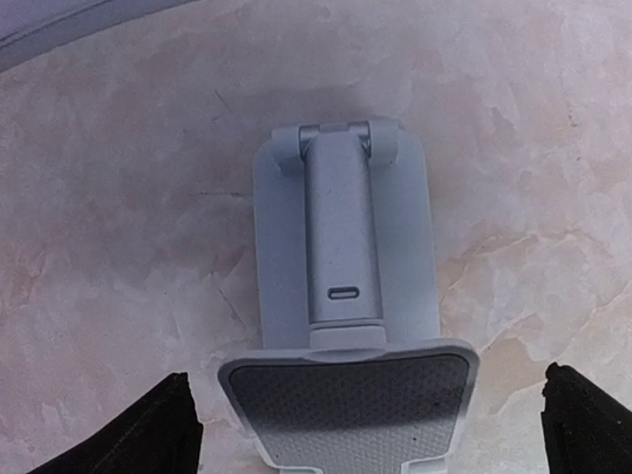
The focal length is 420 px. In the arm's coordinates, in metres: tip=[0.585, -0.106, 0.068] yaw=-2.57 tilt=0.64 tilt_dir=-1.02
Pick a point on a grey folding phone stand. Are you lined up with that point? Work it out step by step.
Grey folding phone stand: pixel (354, 388)
Going straight down, the gripper lands at: (369, 396)
Error right in the picture ≈ -0.003 m
Error up in the picture ≈ 0.002 m
Picture right, in the arm's axes = (cos(yaw), sin(yaw)) = (cos(-2.57), sin(-2.57)) = (-0.841, -0.541)
Picture up, in the arm's axes = (-sin(yaw), cos(yaw)) = (0.541, -0.841)
Move = error right · picture right + error up · picture up = -0.003 · (-0.841, -0.541) + 0.002 · (0.541, -0.841) = (0.004, 0.000) m
Target = tip + move = (0.585, -0.106) + (0.004, 0.000) = (0.589, -0.106) m
Length of the move = √(0.004² + 0.000²) = 0.004 m
Lined up (within 0.02 m)? 0.004 < 0.02, so yes
